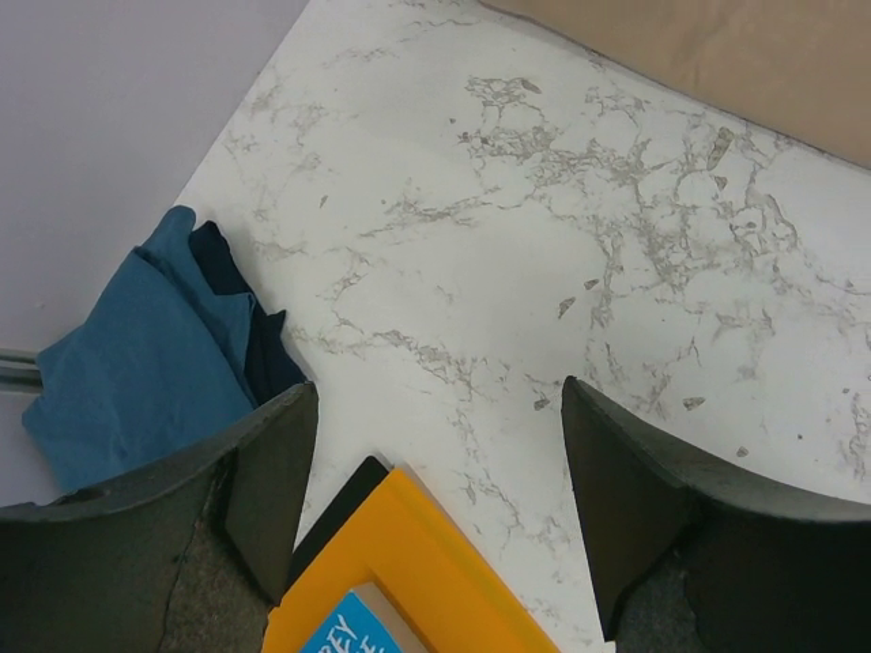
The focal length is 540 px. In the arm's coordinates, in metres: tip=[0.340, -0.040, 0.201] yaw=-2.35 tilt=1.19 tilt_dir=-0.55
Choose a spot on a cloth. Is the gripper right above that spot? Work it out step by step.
Cloth: pixel (270, 370)
Spot straight below the gripper: (601, 429)
Error right in the picture ≈ -0.235 m
Error up in the picture ≈ 0.052 m
Picture right, in the arm's axes = (cos(yaw), sin(yaw)) = (cos(-2.35), sin(-2.35)) = (-0.703, -0.711)
Picture up, in the arm's axes = (-sin(yaw), cos(yaw)) = (0.711, -0.703)
Move = error right × picture right + error up × picture up = -0.235 × (-0.703, -0.711) + 0.052 × (0.711, -0.703) = (0.202, 0.131) m
New position = tip + move = (0.340, -0.040) + (0.202, 0.131) = (0.542, 0.091) m
Distance to move = √(0.202² + 0.131²) = 0.241 m
Lined up (within 0.02 m)? 0.241 ≥ 0.02, so no
